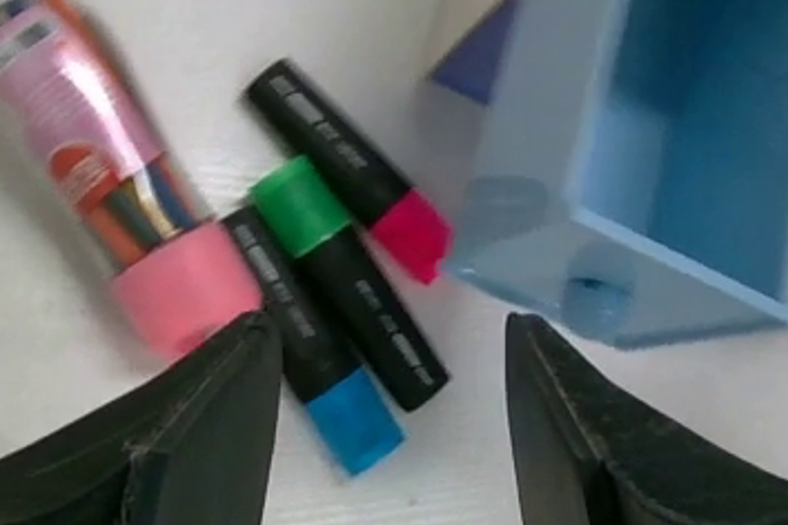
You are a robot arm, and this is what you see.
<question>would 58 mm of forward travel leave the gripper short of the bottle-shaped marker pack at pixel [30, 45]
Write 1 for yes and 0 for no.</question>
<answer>1</answer>
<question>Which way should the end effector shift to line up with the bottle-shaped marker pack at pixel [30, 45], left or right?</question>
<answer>Left</answer>
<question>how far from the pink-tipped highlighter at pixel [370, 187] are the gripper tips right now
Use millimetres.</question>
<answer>193 mm</answer>
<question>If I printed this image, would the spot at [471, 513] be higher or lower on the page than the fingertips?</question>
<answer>Lower</answer>
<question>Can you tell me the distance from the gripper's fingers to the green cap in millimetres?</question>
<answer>182 mm</answer>
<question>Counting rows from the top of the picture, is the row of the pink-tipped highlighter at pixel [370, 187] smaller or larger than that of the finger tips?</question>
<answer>Smaller</answer>
